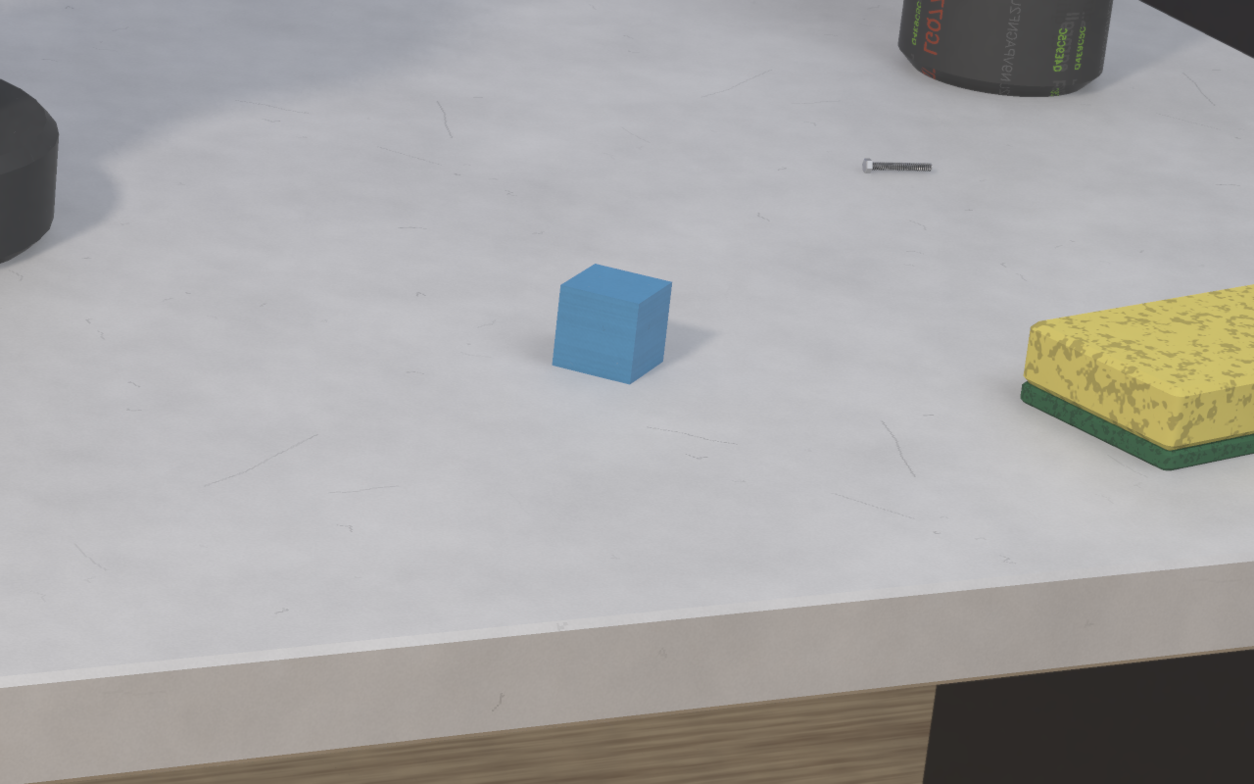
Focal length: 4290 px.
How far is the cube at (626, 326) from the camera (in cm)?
131.4
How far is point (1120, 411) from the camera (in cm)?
124.5
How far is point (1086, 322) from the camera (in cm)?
127.4
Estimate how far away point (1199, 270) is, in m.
1.42
